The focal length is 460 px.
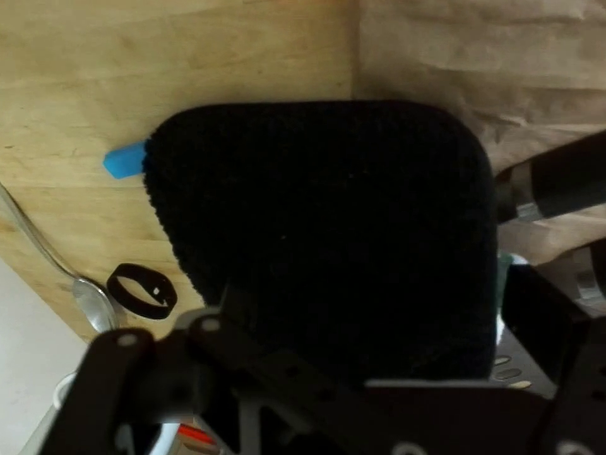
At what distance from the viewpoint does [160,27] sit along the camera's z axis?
0.651 ft

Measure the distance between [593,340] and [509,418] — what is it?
3.6 cm

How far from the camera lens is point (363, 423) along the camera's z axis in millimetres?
75

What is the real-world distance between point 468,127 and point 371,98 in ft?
0.133

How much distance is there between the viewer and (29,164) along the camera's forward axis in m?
0.297

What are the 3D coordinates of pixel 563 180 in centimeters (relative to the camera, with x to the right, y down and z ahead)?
(9.6, -1.7, 17.4)

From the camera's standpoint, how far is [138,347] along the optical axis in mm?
103

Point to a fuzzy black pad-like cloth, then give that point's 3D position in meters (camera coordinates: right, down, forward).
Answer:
(338, 208), at (0.015, -0.008, 0.196)

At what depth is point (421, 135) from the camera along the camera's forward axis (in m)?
0.173

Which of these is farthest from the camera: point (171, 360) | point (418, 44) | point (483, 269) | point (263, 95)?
point (263, 95)

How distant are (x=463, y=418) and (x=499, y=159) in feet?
0.445

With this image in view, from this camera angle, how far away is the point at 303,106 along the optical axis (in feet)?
0.624

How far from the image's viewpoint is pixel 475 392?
9.5cm

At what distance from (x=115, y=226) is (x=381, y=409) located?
0.279 m

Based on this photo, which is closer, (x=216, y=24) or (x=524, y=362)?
(x=216, y=24)

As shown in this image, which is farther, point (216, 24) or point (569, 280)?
point (569, 280)

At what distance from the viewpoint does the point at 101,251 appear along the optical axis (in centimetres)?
35.0

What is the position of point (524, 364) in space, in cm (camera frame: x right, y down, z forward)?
(12.4, 7.7, 26.3)
